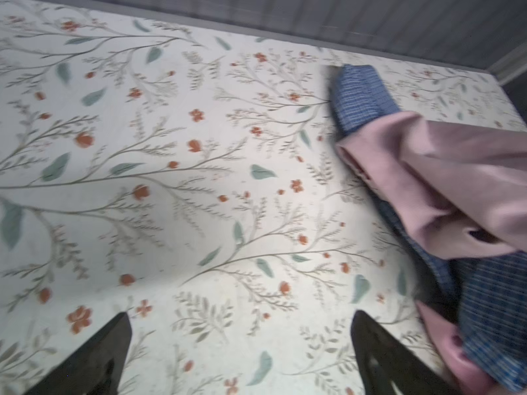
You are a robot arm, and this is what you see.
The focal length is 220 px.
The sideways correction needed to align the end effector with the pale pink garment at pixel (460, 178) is 20 centimetres right.
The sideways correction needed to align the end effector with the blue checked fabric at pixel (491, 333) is 21 centimetres right.
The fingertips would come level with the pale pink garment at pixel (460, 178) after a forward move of 12 centimetres.
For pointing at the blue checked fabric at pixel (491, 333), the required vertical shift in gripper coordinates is down.
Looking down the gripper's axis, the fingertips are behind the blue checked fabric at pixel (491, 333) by 6 centimetres.
